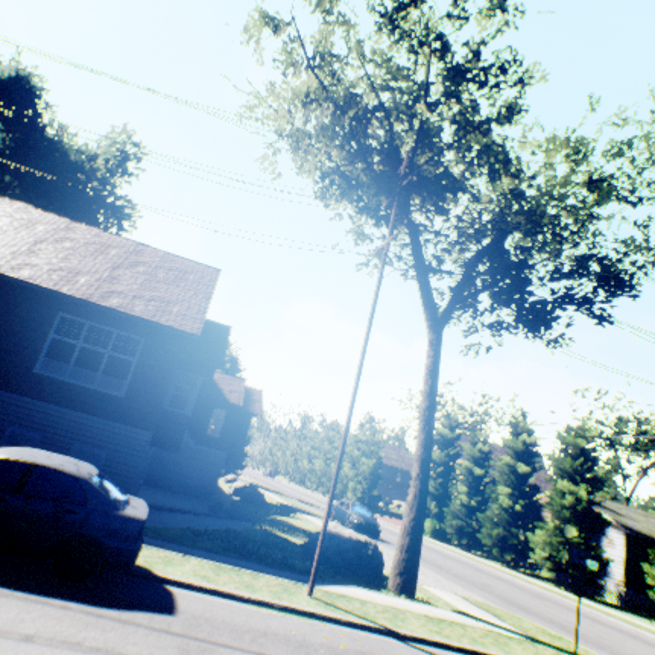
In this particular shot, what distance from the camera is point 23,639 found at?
5.43m

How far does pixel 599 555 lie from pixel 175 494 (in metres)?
27.5

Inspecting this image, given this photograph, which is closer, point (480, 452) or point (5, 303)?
point (5, 303)

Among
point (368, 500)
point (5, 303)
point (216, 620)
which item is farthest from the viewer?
point (368, 500)

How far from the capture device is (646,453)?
52.6 metres

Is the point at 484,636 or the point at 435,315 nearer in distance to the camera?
the point at 484,636

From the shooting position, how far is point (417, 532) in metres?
15.3

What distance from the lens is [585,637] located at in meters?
17.0

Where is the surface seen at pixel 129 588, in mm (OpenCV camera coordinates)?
(-3392, 4448, 8225)

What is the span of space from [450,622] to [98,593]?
8914 millimetres

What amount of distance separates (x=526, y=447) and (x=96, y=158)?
40.0m

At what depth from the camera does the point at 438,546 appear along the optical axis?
3820 centimetres

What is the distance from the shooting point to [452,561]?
99.0 ft

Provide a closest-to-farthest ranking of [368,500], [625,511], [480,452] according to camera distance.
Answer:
[625,511]
[480,452]
[368,500]

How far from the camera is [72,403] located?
15.0 metres

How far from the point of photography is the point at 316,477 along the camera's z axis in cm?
8098

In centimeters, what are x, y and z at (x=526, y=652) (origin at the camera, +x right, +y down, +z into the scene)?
(448, 741, 1186)

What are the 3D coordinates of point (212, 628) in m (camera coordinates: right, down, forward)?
(-1.81, 4.64, 7.58)

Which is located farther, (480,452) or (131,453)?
(480,452)

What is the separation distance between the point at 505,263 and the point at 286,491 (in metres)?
48.0

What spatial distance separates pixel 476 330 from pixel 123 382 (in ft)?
97.4

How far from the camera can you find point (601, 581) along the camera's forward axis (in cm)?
3471

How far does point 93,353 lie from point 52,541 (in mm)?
21177
